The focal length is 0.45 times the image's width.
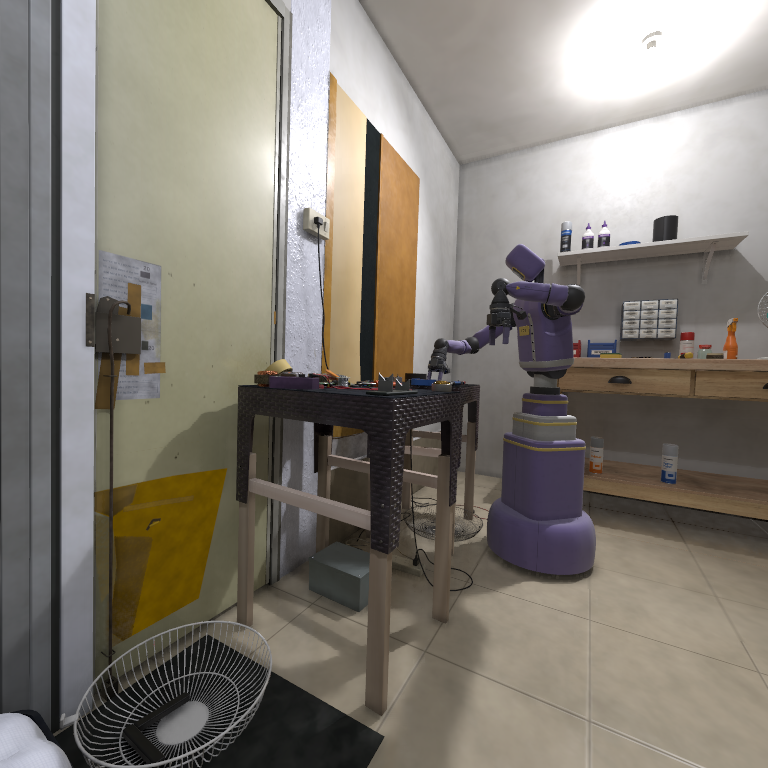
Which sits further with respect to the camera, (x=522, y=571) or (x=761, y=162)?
(x=761, y=162)

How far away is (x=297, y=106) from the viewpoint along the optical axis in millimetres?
1334

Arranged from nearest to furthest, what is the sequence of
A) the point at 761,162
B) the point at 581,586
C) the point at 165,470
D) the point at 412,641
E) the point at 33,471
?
the point at 33,471
the point at 165,470
the point at 412,641
the point at 581,586
the point at 761,162

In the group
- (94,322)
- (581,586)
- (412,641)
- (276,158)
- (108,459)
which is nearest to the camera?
(94,322)

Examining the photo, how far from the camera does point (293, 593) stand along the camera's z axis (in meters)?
1.279

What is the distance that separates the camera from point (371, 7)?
5.454 feet

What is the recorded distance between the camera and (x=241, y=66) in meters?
1.125

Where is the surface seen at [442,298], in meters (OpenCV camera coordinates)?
(0.426, -0.623, 2.706)

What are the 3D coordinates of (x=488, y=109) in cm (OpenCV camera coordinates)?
(64.2, -168.6, 228.0)

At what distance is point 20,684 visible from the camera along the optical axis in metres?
0.720

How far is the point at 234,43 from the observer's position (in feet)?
3.609

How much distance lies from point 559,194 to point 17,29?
2.743 metres

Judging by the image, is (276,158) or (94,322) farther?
(276,158)

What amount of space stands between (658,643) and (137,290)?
172.9 centimetres

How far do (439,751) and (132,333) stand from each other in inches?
44.52

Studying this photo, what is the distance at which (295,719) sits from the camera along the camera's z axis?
81.9 centimetres

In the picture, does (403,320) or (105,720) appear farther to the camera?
(403,320)

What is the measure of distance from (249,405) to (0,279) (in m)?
0.561

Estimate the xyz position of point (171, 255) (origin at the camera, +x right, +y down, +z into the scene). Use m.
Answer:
(-0.553, -0.334, 0.966)

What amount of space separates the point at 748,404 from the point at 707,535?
818mm

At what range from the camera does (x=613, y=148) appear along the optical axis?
7.889 ft

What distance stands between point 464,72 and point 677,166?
4.632 ft

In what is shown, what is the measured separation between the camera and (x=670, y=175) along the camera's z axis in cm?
226.4
